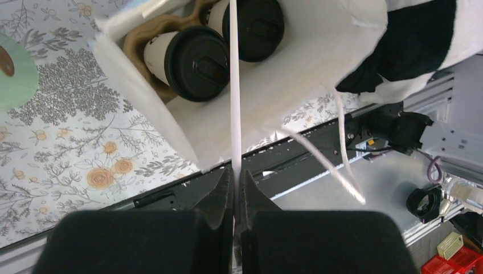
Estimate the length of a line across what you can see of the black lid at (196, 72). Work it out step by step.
True span: about 8.3 cm
Edges: (196, 27), (196, 101)
Apparent span = 101 - 27 = 74 px
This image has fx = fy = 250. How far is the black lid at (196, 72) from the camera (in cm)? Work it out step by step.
Distance = focal length * true span / apparent span = 250 * 8.3 / 74 = 28.0 cm
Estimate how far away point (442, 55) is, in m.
0.462
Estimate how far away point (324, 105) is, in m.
0.553
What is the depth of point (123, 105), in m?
0.395
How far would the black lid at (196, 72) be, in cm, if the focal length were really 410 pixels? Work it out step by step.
Distance = focal length * true span / apparent span = 410 * 8.3 / 74 = 46.0 cm
